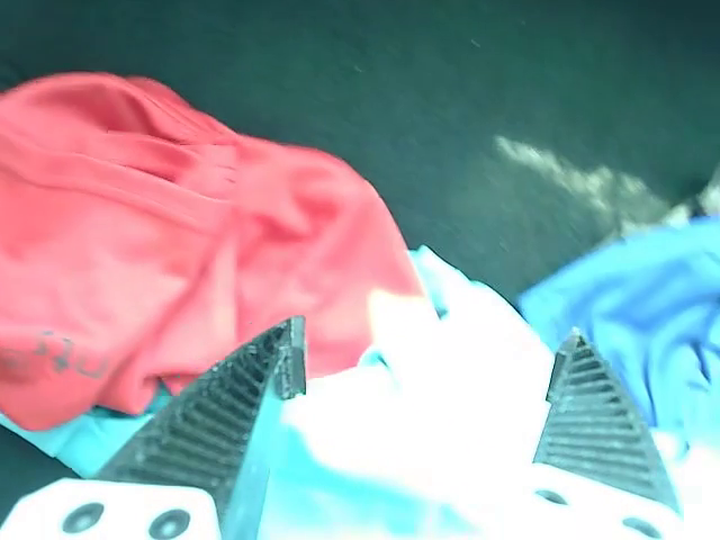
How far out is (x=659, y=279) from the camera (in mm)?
259

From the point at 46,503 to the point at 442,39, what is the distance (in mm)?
274

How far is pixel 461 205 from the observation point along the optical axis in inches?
10.80

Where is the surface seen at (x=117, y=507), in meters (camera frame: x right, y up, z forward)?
(-0.032, -0.033, 0.070)

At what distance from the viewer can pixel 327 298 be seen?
24.1 cm

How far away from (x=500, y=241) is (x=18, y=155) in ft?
0.762

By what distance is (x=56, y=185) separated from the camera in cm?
22.3

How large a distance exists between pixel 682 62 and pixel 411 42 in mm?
141

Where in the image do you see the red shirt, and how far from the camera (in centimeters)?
[170, 224], 22.8 centimeters

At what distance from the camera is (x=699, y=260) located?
25.5cm

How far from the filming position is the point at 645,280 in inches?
10.22

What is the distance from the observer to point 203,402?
0.098 metres

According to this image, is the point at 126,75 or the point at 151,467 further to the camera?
the point at 126,75

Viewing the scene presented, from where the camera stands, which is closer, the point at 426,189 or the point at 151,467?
the point at 151,467

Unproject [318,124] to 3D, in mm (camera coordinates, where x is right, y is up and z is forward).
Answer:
(-16, 75, 277)

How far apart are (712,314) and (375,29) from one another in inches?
8.94

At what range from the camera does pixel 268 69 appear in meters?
0.277

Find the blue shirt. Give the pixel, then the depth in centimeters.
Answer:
(641, 304), 26.1 centimeters
